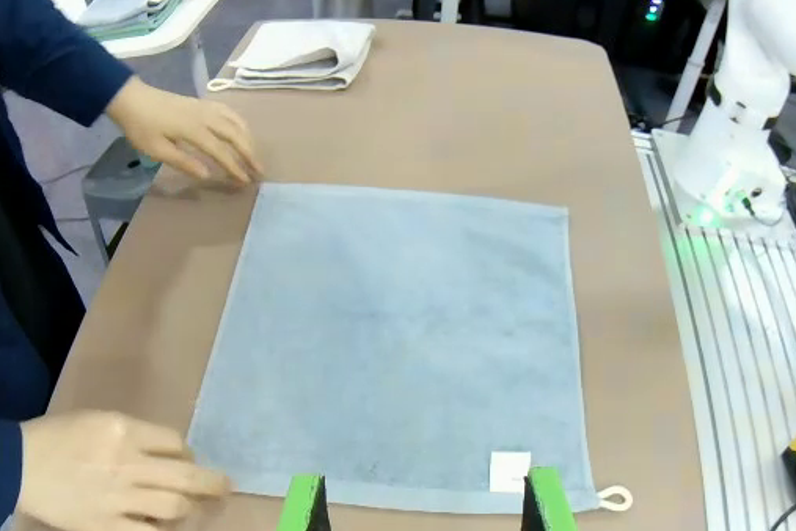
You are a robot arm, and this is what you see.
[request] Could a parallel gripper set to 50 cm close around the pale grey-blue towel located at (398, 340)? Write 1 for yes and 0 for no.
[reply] 1
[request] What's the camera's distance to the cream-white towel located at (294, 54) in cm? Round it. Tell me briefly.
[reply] The cream-white towel located at (294, 54) is at a depth of 73 cm.
